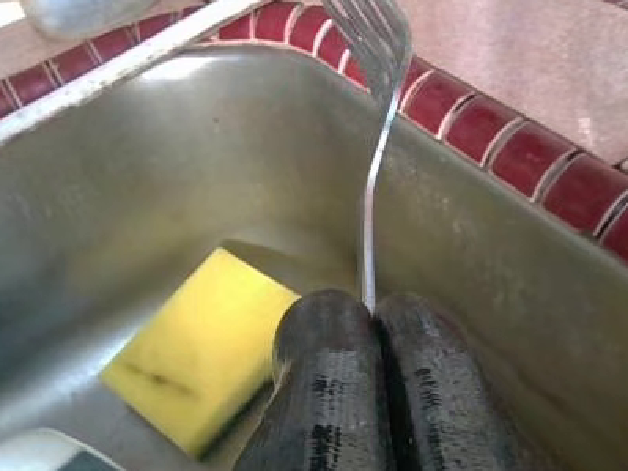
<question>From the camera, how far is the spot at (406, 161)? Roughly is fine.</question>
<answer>Looks like 22 centimeters.</answer>
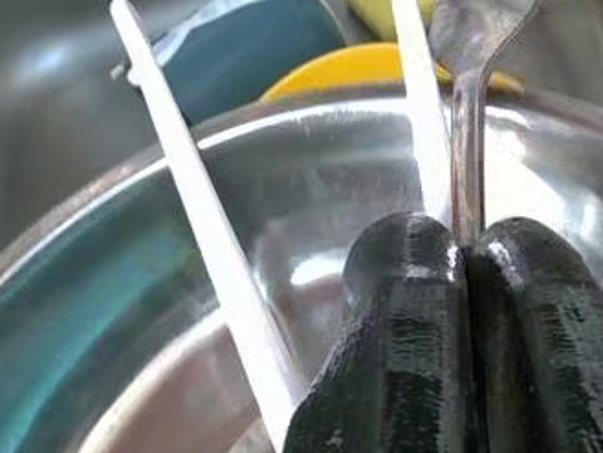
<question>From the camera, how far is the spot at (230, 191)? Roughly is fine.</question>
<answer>Looks like 15 centimeters.</answer>
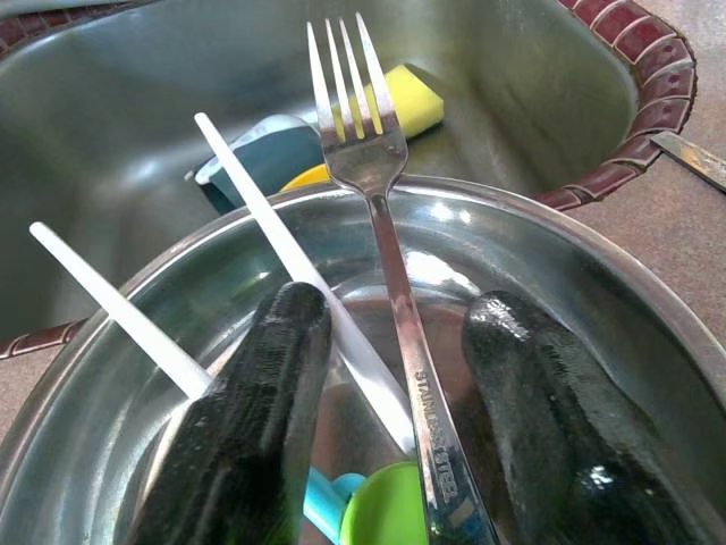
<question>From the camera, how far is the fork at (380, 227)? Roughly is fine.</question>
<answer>Looks like 12 centimeters.</answer>
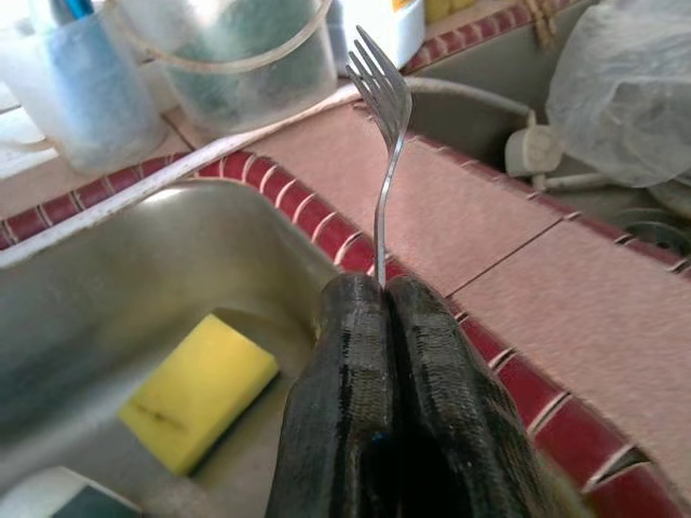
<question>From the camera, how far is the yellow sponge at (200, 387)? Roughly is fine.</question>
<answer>Looks like 29 centimeters.</answer>
